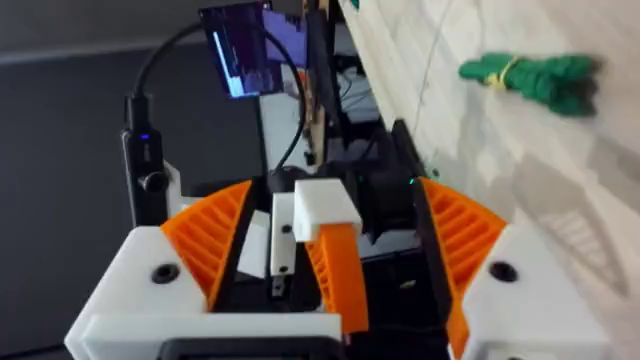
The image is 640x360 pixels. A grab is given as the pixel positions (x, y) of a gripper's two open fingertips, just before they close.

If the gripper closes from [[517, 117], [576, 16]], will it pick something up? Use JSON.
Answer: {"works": true}

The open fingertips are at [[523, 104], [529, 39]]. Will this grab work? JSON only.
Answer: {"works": true}

